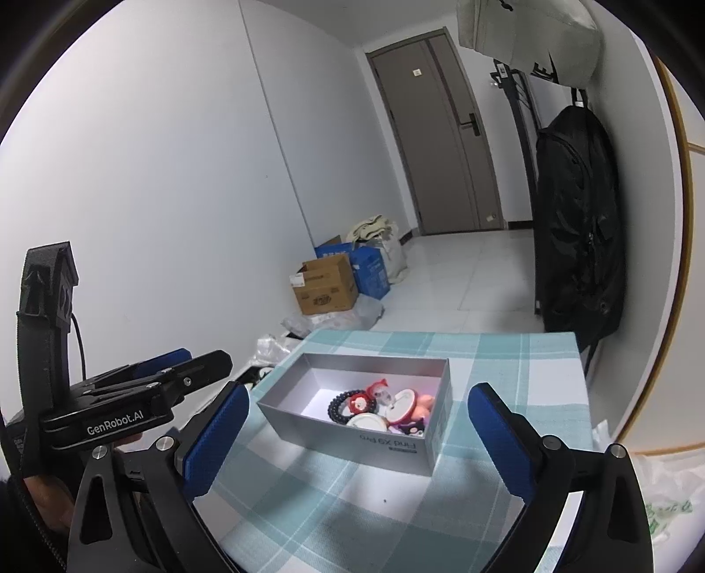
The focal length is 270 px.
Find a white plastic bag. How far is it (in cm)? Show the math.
Pixel: (368, 309)
Edge pixels: (293, 333), (383, 306)
Size in pixels = √((383 − 293)² + (333 − 306)²) = 94 px
Actual size ≈ 45.3 cm
Distance from the camera = focal length × actual size ÷ size in pixels = 270 × 45.3 ÷ 94 = 130.1 cm
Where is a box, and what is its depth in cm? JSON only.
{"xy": [294, 404], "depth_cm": 30.7}
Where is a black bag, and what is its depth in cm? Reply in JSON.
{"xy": [581, 273], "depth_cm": 33.2}
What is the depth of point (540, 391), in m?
0.23
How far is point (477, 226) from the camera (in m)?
2.23
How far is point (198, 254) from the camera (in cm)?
91.6
